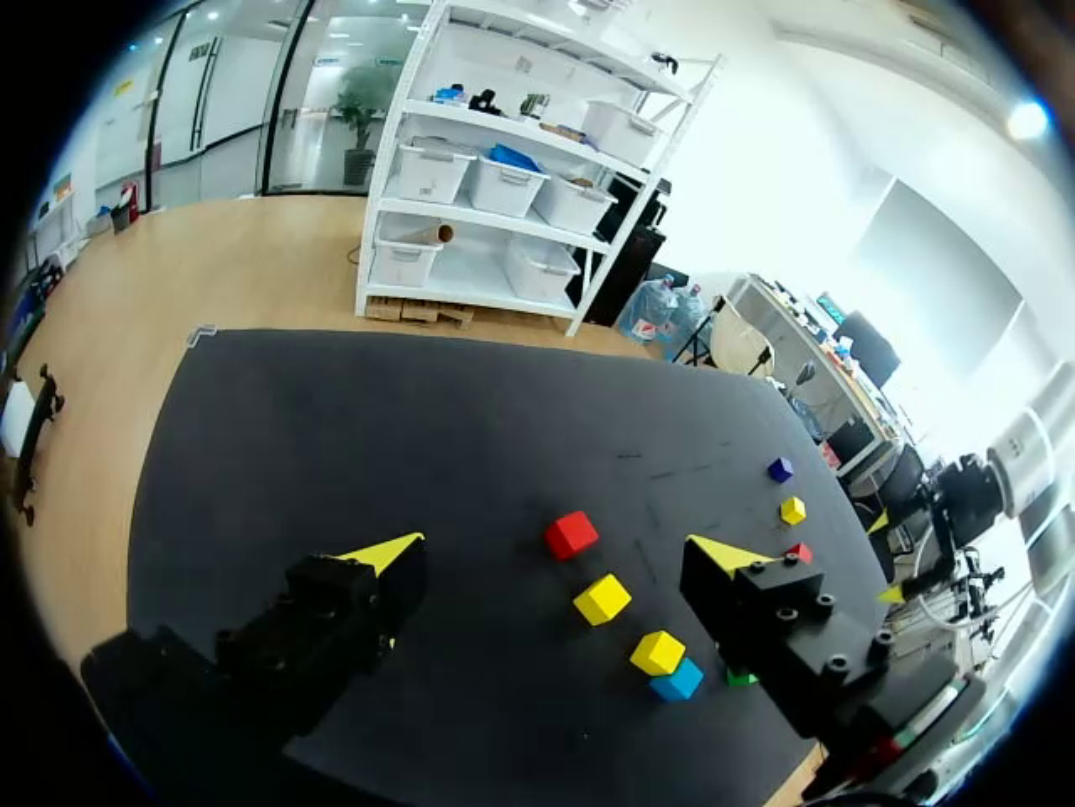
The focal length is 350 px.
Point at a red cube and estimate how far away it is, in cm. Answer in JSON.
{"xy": [573, 533], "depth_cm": 28.2}
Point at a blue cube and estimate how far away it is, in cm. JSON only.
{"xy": [674, 688], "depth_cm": 21.4}
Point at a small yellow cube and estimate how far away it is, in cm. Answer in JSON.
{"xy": [793, 511], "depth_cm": 44.2}
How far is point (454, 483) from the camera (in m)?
0.30
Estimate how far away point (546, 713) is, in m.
0.19
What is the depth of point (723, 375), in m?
0.70
